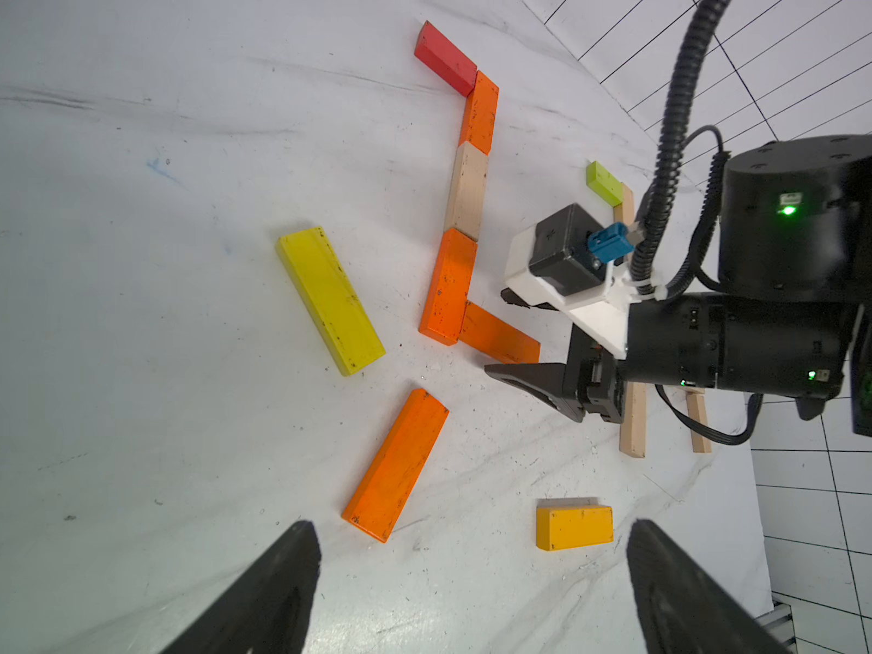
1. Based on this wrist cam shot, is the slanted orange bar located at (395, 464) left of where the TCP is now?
Yep
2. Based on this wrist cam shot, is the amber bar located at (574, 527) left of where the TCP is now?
Nope
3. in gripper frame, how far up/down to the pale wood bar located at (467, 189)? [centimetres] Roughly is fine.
For the arm to point straight at the pale wood bar located at (467, 189), its up/down shift in the gripper's frame is 4 cm up.
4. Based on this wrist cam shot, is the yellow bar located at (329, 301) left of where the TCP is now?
Yep
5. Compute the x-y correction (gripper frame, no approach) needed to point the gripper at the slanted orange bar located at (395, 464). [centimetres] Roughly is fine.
The sideways and vertical offset from the gripper's axis to the slanted orange bar located at (395, 464) is 4 cm to the left and 9 cm down.
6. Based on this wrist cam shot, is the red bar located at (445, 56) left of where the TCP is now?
Yep
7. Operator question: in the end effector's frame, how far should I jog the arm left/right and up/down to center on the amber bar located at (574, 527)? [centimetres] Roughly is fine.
Aligning the claw with the amber bar located at (574, 527) in gripper coordinates takes 10 cm to the right and 20 cm down.
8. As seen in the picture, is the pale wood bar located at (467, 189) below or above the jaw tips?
The pale wood bar located at (467, 189) appears above the jaw tips in the picture.
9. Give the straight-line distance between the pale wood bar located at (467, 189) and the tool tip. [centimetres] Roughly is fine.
The gap from the gripper tips to the pale wood bar located at (467, 189) is around 28 cm.
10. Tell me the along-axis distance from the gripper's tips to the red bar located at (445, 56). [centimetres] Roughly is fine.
The approach-axis offset between the TCP and the red bar located at (445, 56) is 35 cm.
